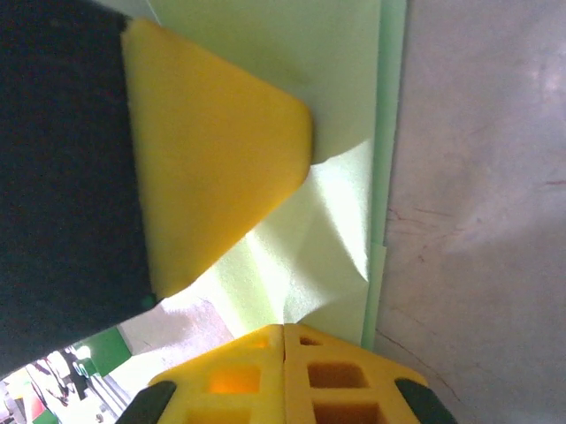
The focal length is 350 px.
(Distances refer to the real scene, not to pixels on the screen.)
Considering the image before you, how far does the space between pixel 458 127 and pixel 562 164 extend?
0.01 meters

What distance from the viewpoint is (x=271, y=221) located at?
8.5cm

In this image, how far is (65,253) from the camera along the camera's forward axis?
40 mm

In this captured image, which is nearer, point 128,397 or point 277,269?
point 277,269

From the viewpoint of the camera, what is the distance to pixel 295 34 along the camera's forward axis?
0.211 feet

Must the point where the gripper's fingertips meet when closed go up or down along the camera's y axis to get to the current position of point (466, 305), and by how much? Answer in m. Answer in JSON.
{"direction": "up", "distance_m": 0.018}

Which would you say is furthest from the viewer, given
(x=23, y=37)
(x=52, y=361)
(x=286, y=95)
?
(x=52, y=361)

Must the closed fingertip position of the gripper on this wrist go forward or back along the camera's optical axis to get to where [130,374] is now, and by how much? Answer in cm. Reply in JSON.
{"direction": "forward", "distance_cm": 13.3}

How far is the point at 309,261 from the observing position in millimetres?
81

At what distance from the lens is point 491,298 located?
59 millimetres

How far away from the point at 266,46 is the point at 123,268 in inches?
2.01

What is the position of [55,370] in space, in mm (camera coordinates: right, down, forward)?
(-229, 161, 352)

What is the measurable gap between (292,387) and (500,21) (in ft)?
0.21

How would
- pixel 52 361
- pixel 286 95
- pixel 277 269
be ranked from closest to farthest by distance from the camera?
pixel 286 95 < pixel 277 269 < pixel 52 361

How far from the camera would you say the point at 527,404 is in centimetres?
6.2

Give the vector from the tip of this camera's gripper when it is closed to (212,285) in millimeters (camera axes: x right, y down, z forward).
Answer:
(-24, -11, 24)

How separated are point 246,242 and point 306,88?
4.6cm

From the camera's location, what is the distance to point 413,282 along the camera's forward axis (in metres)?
0.07

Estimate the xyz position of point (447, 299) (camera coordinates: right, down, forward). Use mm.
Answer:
(32, 16, 65)

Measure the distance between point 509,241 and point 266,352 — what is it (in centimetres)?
5.1

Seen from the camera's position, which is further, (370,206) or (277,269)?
(277,269)

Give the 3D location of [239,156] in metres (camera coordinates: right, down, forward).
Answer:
(-0.006, -0.008, 0.049)

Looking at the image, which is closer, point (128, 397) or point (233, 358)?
point (233, 358)

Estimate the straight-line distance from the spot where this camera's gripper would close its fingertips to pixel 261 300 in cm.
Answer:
1.4

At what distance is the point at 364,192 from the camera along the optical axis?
66 millimetres

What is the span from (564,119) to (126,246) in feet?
0.19

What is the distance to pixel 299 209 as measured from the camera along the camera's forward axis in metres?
0.08
